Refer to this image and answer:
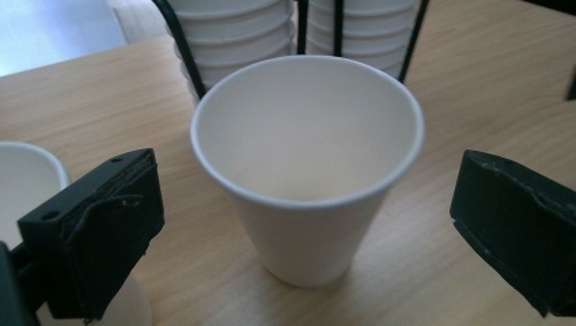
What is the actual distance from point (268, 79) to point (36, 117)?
300 millimetres

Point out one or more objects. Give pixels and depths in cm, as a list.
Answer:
- white tapered paper cup [307,163]: 16.8 cm

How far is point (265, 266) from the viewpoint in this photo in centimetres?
18.4

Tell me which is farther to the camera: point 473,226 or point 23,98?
point 23,98

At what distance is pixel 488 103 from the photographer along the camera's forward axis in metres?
0.282

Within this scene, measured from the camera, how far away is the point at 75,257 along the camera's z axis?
5.6 centimetres

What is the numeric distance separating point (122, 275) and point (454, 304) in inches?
6.82

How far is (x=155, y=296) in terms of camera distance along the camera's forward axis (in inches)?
6.89

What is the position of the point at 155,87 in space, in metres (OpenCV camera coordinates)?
(-0.148, -0.084, 0.330)

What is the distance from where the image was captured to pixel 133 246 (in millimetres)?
73

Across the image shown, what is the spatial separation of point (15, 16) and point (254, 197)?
73.27 inches

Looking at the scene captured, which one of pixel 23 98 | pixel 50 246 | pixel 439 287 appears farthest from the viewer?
pixel 23 98

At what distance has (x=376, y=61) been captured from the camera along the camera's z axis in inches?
8.78

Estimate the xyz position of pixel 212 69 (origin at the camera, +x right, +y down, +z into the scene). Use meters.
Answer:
(-0.047, -0.058, 0.186)

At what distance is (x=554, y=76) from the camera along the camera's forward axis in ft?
1.008

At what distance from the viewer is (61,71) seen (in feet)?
1.209

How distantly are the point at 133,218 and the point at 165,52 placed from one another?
0.374 meters

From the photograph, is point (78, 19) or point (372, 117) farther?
point (78, 19)
